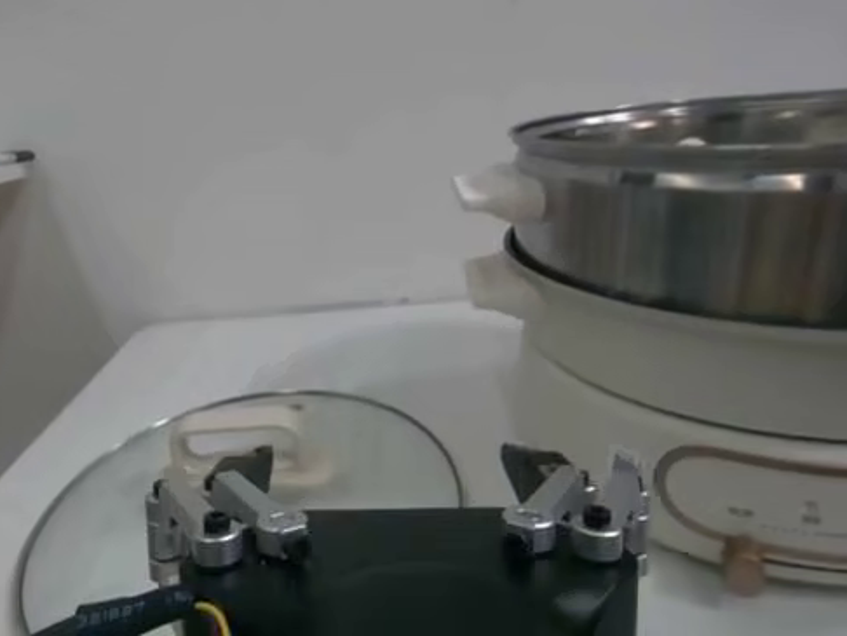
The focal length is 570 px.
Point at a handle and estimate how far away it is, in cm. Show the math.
Pixel: (499, 192)
Edge pixels: (455, 192), (544, 192)
Size in pixels = 544 - 455 = 89 px
True size: about 5.0 cm
Depth = focal length * true size / size in pixels = 570 * 5.0 / 89 = 32.0 cm
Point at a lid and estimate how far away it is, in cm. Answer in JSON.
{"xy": [363, 459], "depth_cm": 41.8}
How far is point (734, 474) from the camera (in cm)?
27.0
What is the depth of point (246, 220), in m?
0.663
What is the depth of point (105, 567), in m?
0.347
